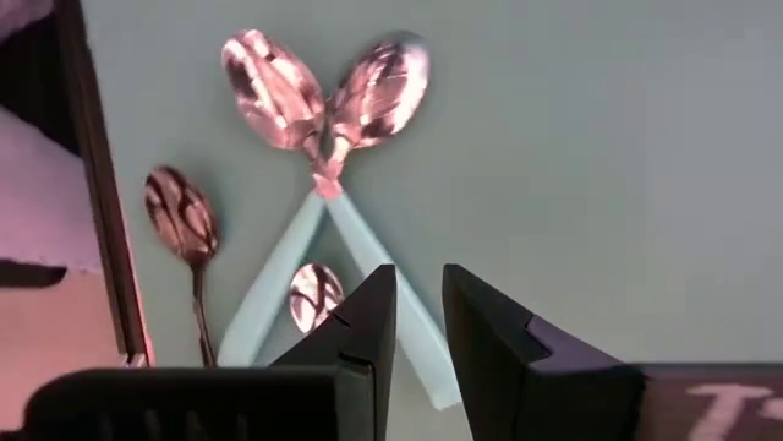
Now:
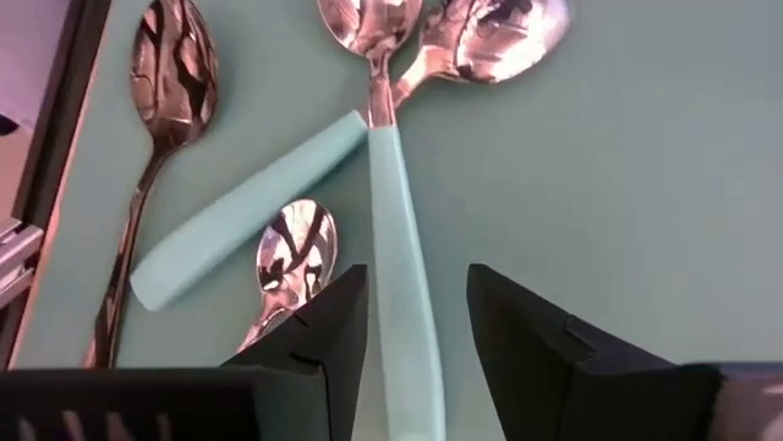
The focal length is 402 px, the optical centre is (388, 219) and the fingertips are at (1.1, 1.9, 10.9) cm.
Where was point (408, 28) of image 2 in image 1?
[320, 119]
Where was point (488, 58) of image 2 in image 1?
[389, 108]
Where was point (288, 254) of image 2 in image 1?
[311, 307]
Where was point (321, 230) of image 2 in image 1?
[326, 287]
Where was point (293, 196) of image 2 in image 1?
[296, 268]
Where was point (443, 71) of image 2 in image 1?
[358, 142]
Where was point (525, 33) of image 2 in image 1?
[407, 76]
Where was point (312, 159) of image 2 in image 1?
[297, 239]
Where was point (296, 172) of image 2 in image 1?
[291, 252]
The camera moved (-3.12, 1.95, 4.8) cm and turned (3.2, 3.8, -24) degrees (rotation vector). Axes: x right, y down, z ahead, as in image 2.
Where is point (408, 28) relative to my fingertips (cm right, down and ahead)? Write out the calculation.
In image 1: (320, 119)
Lens distortion: small
With the camera's turn undone = (320, 119) rotated by (-3.2, -3.8, 24) degrees = (336, 117)
Shift in y = 117 - 28 = 89 px
Pixels from centre = 117 - 219 = -102 px
Depth = (focal length · move down - pixels from centre · move ahead) / shift = (402 · 1.95 - (-102) · 4.8) / 89 = (783.9 - (-489.6)) / 89 = 1273.5 / 89 = 14.3 cm
Right of the camera = (x - centre x) · depth / focal length = (408 - 388) · 14.3 / 402 = 0.7 cm
Down from the camera = (y - centre y) · depth / focal length = (28 - 219) · 14.3 / 402 = -6.8 cm
Offset = (right, down, depth) - fingertips = (0.7, -6.8, 14.3) - (1.1, 1.9, 10.9) = (-0.4, -8.7, 3.4) cm
Between the fingers? no
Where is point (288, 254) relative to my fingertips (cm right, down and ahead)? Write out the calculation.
In image 1: (311, 307)
Lens distortion: small
With the camera's turn undone = (311, 307) rotated by (-3.2, -3.8, 24) degrees = (248, 286)
Shift in x = 248 - 288 = -40 px
Pixels from centre = 248 - 388 = -140 px
Depth = (focal length · move right - pixels from centre · move ahead) / shift = (402 · (-3.12) - (-140) · 4.8) / (-40) = (-1254.24 - (-672)) / (-40) = -582.24 / (-40) = 14.6 cm
Right of the camera = (x - centre x) · depth / focal length = (288 - 388) · 14.6 / 402 = -3.6 cm
Down from the camera = (y - centre y) · depth / focal length = (254 - 219) · 14.6 / 402 = 1.3 cm
Offset = (right, down, depth) - fingertips = (-3.6, 1.3, 14.6) - (1.1, 1.9, 10.9) = (-4.7, -0.6, 3.7) cm
Between the fingers? no
